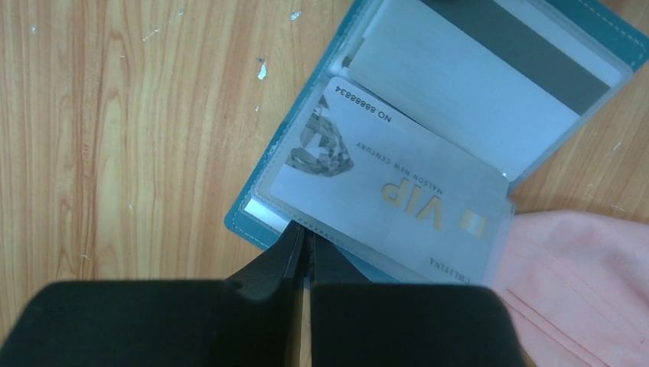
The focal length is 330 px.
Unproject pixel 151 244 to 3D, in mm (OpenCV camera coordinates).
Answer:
(-85, 31, 164)

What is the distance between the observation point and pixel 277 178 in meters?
0.113

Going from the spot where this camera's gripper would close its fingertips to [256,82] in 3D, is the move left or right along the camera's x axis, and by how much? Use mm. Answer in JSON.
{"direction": "left", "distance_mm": 22}

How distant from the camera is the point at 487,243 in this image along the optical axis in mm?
126

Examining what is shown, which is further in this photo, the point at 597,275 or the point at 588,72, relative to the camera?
the point at 597,275

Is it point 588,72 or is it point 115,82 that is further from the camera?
point 115,82

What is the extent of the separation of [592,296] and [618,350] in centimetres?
2.9

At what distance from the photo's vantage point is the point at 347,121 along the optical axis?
124 mm

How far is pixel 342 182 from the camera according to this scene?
11.8cm

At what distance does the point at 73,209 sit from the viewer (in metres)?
0.160

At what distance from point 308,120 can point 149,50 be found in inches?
3.08

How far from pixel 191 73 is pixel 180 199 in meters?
0.059

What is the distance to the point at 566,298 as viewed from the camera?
149 mm

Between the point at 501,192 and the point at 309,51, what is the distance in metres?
0.098

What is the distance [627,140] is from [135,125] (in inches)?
8.61

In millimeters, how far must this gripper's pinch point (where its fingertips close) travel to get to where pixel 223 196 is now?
43

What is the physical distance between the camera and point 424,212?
0.123 metres

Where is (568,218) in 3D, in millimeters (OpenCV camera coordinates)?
(109, 16, 144)

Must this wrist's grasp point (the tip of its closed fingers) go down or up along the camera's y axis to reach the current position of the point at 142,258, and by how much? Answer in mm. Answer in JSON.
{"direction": "down", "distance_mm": 19}

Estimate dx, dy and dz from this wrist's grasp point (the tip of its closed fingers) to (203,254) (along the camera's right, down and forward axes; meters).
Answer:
(-0.053, 0.017, 0.016)

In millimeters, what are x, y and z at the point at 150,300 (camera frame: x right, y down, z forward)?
(-17, 12, 32)

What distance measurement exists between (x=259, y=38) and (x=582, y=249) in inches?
6.64

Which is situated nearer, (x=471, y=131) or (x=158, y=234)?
(x=471, y=131)

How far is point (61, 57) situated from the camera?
14.0 centimetres

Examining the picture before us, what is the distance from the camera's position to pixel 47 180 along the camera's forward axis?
15.6 centimetres
